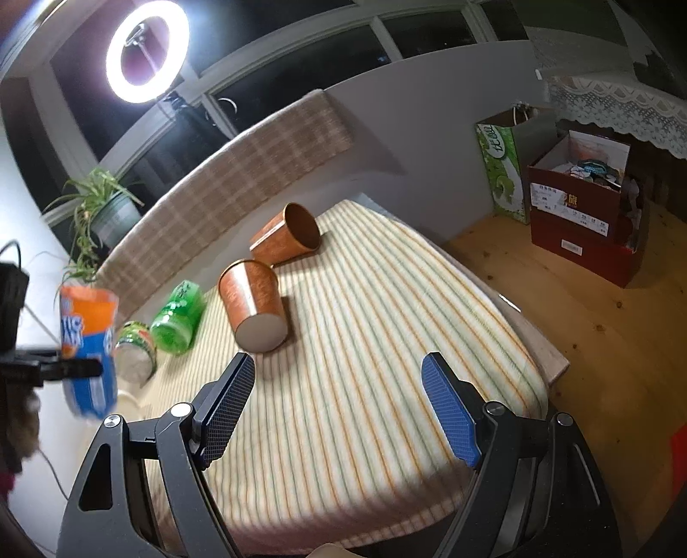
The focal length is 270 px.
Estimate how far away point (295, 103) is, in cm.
35.5
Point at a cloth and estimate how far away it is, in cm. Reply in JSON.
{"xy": [294, 140], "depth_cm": 38.5}
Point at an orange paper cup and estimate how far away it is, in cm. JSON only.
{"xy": [290, 235], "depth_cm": 30.4}
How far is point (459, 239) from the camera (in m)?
0.575
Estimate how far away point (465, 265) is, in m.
0.512
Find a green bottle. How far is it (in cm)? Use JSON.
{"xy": [172, 330], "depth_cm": 30.3}
